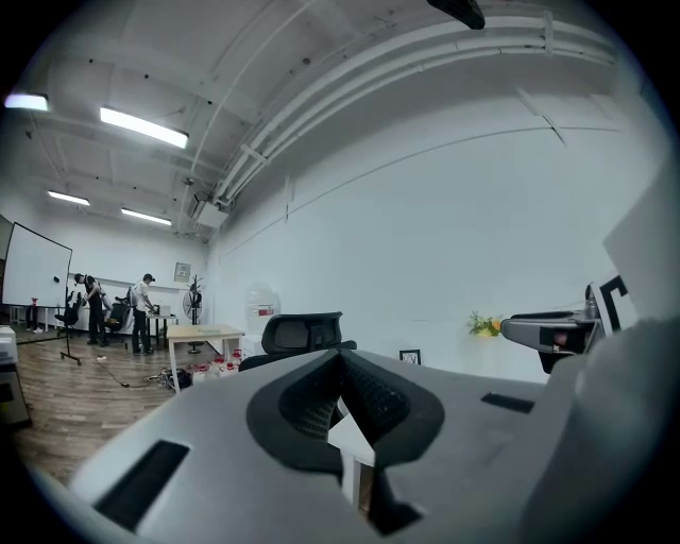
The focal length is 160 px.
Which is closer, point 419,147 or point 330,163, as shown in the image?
point 419,147

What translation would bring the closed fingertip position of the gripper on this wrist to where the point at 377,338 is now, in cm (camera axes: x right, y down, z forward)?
(22.9, 36.4, 81.8)

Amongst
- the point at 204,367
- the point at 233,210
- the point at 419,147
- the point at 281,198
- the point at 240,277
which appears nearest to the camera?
the point at 419,147

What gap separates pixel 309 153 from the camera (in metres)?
1.724

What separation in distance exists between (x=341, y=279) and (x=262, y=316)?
885 mm

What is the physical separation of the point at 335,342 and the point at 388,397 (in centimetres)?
65.2

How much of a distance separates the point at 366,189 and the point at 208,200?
307.6 cm

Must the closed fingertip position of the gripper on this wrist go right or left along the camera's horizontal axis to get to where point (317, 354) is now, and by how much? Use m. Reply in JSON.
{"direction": "left", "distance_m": 0.023}

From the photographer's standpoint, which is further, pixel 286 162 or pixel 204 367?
pixel 286 162

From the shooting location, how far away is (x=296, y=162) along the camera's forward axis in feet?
6.112

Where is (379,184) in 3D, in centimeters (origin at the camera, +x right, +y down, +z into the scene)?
(30.1, -63.6, 108.3)

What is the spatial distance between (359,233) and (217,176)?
10.530ft

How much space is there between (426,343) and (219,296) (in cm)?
381.9

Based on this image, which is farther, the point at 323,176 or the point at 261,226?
the point at 261,226

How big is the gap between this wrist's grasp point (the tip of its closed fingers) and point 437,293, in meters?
0.845

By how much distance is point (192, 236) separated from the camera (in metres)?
3.971

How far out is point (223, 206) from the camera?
268.2cm

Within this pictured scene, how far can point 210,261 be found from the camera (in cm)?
398.1

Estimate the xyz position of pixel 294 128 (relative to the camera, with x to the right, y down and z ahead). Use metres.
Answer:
(-0.421, -1.363, 1.208)

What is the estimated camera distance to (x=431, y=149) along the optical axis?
87.1cm

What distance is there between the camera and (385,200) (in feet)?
3.418

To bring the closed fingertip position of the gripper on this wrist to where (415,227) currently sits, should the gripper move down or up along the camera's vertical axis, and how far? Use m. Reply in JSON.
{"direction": "up", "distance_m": 0.309}

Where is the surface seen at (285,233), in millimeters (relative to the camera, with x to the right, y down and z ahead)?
(-593, -412, 1701)

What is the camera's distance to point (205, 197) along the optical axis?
94.28 inches

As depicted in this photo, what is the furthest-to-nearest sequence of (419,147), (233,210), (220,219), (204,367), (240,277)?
(233,210) → (220,219) → (240,277) → (204,367) → (419,147)

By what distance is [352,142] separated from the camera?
1.330 m

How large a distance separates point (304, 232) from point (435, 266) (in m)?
1.158
